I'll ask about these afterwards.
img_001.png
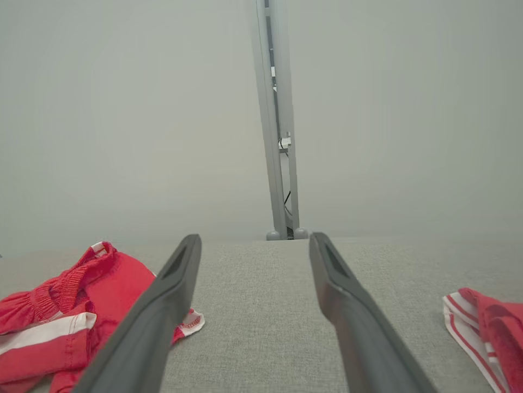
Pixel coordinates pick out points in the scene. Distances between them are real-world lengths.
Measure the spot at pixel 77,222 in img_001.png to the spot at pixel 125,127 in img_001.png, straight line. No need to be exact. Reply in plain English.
The straight-line distance between the spot at pixel 77,222 in img_001.png and the spot at pixel 125,127 in img_001.png is 14 inches.
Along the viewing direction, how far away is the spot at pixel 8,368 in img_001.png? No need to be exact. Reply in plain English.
The distance between the lens and the spot at pixel 8,368 in img_001.png is 9 inches.
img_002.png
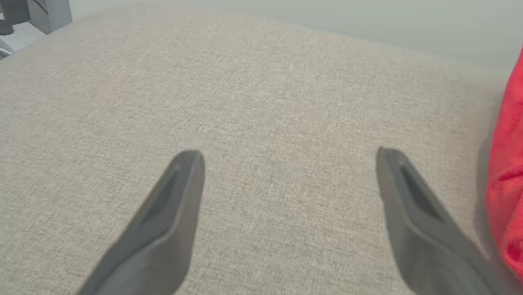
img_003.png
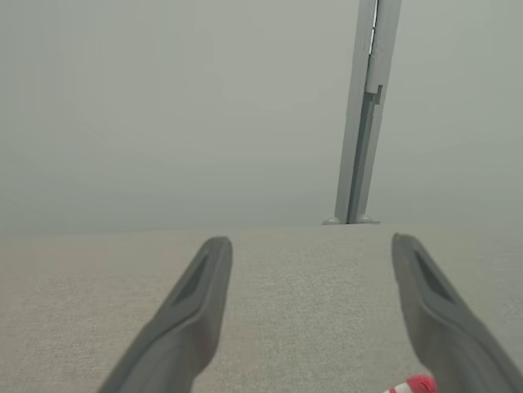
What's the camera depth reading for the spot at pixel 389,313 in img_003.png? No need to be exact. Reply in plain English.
The camera depth at the spot at pixel 389,313 in img_003.png is 13 inches.
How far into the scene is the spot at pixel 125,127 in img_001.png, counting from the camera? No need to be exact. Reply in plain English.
The estimated depth of the spot at pixel 125,127 in img_001.png from the camera is 27 inches.
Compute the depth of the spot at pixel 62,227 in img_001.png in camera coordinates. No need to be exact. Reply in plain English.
The estimated depth of the spot at pixel 62,227 in img_001.png from the camera is 32 inches.
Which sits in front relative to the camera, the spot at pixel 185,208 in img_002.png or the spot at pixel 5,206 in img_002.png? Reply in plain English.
Checking the spot at pixel 185,208 in img_002.png against the spot at pixel 5,206 in img_002.png, the one with less depth is the spot at pixel 185,208 in img_002.png.
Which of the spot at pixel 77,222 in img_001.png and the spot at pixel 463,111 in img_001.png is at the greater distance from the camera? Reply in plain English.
Looking at the spot at pixel 77,222 in img_001.png and the spot at pixel 463,111 in img_001.png, the one further back is the spot at pixel 77,222 in img_001.png.
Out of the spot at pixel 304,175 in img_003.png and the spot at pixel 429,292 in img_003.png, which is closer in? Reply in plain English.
Comparing the spot at pixel 304,175 in img_003.png and the spot at pixel 429,292 in img_003.png, the smaller distance from the camera belongs to the spot at pixel 429,292 in img_003.png.
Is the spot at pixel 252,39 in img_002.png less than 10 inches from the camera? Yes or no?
No
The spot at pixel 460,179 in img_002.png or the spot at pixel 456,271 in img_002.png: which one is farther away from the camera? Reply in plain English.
Of the spot at pixel 460,179 in img_002.png and the spot at pixel 456,271 in img_002.png, the more remote from the camera is the spot at pixel 460,179 in img_002.png.
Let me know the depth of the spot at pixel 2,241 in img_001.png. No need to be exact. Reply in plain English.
Along the camera's viewing axis, the spot at pixel 2,241 in img_001.png is 34 inches out.
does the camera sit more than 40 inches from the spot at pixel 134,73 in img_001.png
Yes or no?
No
